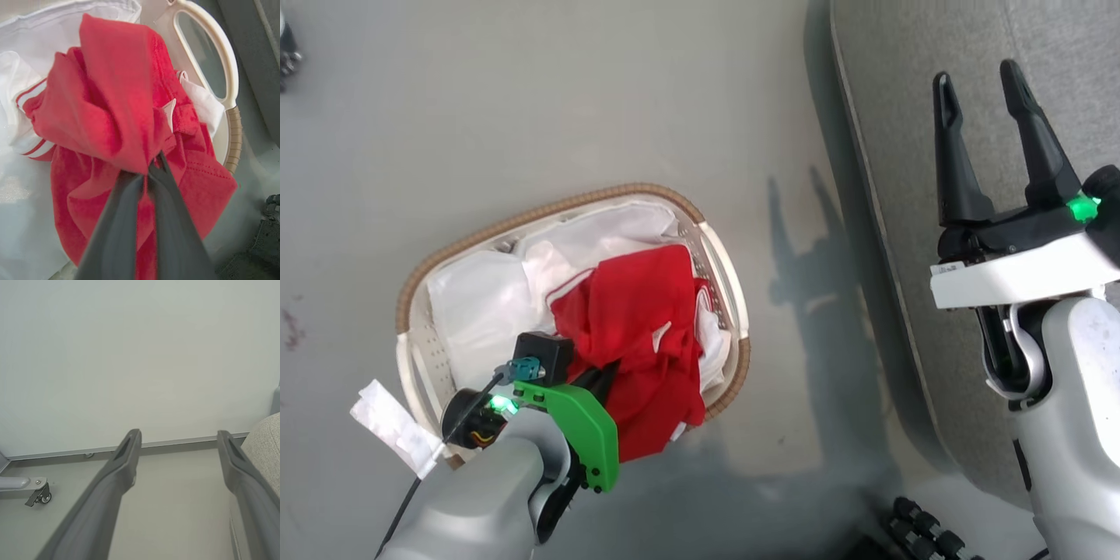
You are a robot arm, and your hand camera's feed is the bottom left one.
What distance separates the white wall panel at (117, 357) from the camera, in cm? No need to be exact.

about 49 centimetres

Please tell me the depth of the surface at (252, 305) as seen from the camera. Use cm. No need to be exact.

about 37 centimetres

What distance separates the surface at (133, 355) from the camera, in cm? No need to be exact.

about 48 centimetres

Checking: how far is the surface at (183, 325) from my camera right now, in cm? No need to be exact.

about 42 centimetres

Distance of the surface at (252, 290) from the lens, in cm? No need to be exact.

about 36 centimetres

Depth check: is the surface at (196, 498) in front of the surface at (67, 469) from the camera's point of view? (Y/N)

Y

